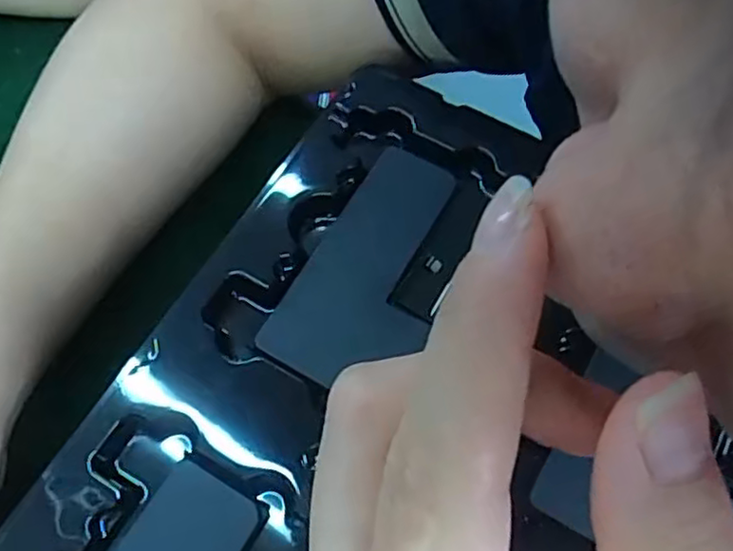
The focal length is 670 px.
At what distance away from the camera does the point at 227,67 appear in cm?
27.7

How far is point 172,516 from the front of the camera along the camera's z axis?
0.204 meters

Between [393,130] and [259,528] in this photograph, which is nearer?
[259,528]

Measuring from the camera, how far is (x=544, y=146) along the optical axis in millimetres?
258

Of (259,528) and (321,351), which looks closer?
(259,528)

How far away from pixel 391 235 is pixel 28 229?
13.0cm

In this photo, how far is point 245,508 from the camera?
0.664ft

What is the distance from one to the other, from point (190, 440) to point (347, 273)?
7.7 centimetres

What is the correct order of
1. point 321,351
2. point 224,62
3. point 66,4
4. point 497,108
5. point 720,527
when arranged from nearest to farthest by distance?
point 720,527
point 321,351
point 224,62
point 497,108
point 66,4

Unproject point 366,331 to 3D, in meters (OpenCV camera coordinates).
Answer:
(0.000, 0.019, 0.229)

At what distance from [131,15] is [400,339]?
16.9cm

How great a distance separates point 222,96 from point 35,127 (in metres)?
0.073

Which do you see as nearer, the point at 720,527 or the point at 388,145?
the point at 720,527

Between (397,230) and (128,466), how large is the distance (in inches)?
4.77

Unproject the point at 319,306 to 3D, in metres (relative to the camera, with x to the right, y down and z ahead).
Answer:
(-0.016, 0.011, 0.232)

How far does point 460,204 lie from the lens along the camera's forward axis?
0.252 metres

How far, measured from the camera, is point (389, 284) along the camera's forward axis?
0.778ft

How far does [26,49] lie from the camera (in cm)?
34.8

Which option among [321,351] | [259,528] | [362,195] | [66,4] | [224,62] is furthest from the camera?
[66,4]

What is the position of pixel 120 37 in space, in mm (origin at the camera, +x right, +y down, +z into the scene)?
(-97, -94, 264)

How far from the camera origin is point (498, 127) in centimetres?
26.1

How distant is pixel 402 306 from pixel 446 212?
1.66 inches

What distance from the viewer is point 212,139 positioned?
28.5 cm
